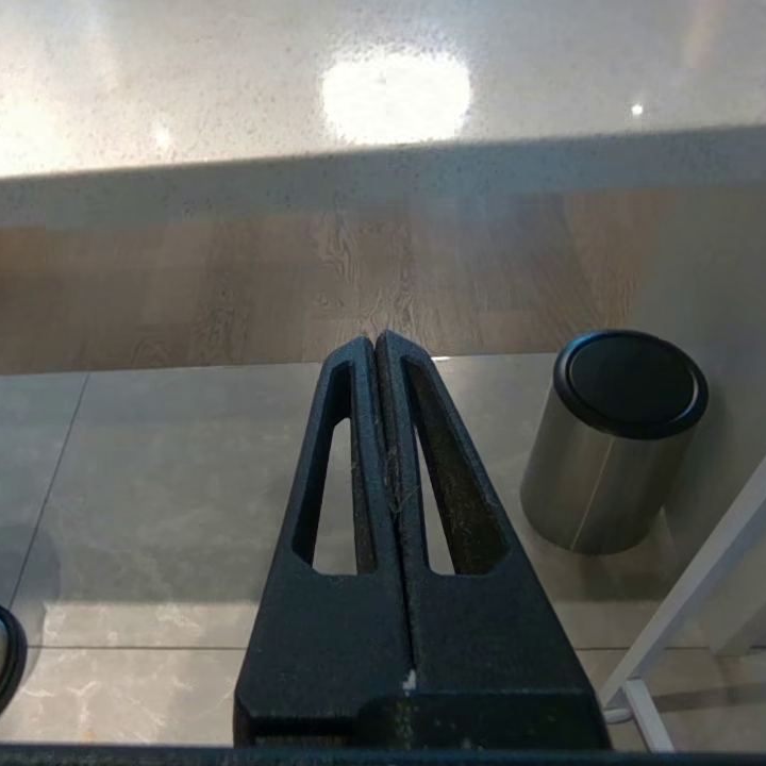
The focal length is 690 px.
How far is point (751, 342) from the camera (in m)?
0.845
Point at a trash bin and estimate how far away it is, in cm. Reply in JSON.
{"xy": [628, 397], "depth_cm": 92.1}
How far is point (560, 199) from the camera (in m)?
1.681
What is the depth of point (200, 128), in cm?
44.0
